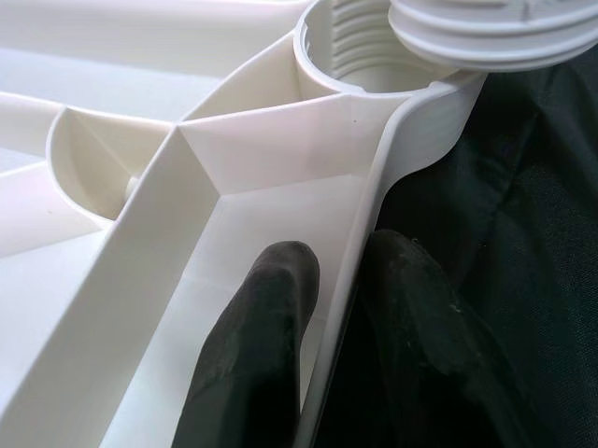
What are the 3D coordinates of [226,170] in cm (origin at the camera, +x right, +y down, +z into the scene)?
(-2.7, -1.8, 13.4)

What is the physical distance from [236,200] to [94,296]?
0.06 metres

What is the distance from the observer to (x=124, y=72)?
19.2cm

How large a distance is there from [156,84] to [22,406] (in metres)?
0.15

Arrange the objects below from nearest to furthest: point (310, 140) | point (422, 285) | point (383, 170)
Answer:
1. point (422, 285)
2. point (383, 170)
3. point (310, 140)

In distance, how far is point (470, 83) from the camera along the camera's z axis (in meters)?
0.10

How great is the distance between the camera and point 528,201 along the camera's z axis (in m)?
0.12

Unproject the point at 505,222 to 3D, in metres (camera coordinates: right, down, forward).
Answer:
(0.061, 0.000, 0.115)

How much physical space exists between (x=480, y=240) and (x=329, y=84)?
64 millimetres

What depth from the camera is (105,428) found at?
0.342 feet

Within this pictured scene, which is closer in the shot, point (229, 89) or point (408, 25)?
point (408, 25)

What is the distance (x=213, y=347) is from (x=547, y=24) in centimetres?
8.7

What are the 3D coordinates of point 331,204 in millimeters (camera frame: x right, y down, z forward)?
(9, -6, 128)

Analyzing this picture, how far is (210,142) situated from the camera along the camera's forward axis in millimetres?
124

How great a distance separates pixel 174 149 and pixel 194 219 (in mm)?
25

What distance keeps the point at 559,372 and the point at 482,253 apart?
0.04 meters

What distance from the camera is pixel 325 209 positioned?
0.419 feet

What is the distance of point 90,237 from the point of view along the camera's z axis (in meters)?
0.14

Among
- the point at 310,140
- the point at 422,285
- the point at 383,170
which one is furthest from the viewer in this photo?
the point at 310,140

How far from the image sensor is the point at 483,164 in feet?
0.41

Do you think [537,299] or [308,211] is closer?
[537,299]

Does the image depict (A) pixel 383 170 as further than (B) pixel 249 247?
No

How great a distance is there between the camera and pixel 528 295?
0.334 ft
